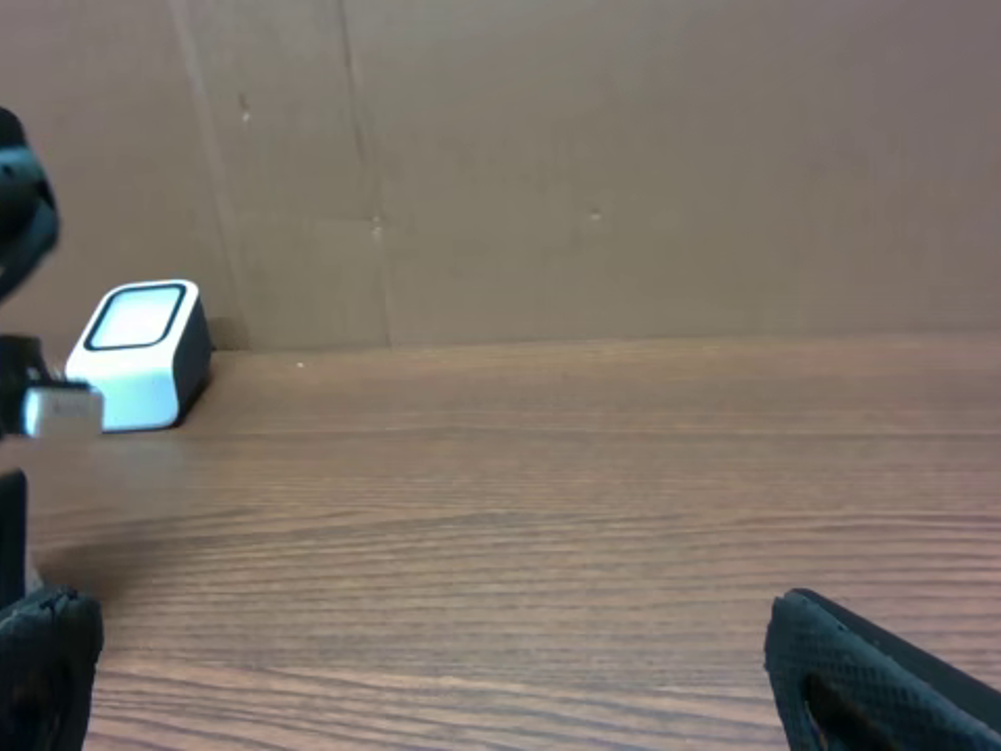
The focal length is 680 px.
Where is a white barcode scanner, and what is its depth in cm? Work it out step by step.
Pixel: (140, 355)
Edges: (67, 361), (210, 350)
Apparent span = √((210 − 67)² + (361 − 350)²) = 143 px
Physical span ≈ 11.3 cm
Distance = focal length × physical span ÷ apparent span = 680 × 11.3 ÷ 143 = 53.7 cm
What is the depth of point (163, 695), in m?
0.31
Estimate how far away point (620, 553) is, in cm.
36.7
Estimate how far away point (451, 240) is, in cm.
60.9
